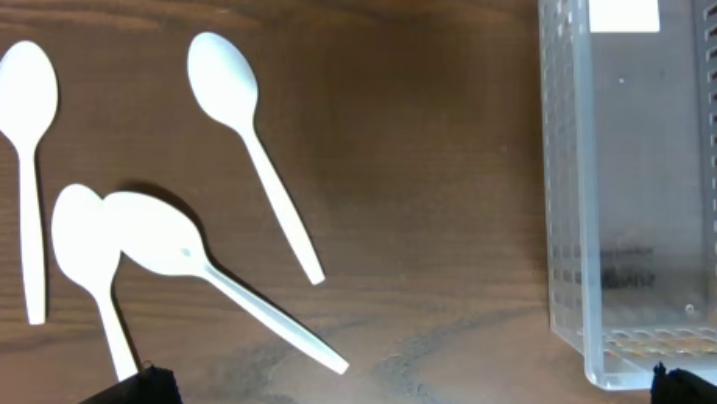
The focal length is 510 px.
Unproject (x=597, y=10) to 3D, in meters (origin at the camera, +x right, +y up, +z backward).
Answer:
(0.154, 0.123, -0.313)

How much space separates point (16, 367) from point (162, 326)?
0.09 meters

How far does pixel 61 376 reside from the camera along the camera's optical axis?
1.010ft

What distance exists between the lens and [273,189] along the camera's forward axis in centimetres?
31.3

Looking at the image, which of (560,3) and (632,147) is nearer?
(560,3)

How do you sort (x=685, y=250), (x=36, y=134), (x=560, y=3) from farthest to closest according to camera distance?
(x=36, y=134)
(x=685, y=250)
(x=560, y=3)

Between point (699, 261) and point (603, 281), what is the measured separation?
0.06 meters

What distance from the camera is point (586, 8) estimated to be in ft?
0.75

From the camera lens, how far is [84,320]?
0.31m

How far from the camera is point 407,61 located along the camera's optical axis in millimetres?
317

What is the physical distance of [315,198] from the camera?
1.023ft

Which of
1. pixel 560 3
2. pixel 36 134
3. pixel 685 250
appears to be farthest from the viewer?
pixel 36 134

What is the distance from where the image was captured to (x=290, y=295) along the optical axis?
1.007ft

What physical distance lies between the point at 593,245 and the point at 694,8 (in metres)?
0.20

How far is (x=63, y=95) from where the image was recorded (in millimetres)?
323

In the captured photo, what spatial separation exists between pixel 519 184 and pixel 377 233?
93 millimetres

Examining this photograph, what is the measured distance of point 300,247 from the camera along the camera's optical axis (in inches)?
12.16

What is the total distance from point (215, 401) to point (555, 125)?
0.835 ft

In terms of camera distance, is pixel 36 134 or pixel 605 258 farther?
pixel 36 134

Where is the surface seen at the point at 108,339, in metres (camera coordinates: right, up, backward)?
(-0.145, -0.080, -0.308)

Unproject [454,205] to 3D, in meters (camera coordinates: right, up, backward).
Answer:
(0.060, -0.002, -0.308)

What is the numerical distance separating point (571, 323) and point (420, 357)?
3.63 inches

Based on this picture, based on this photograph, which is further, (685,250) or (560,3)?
(685,250)
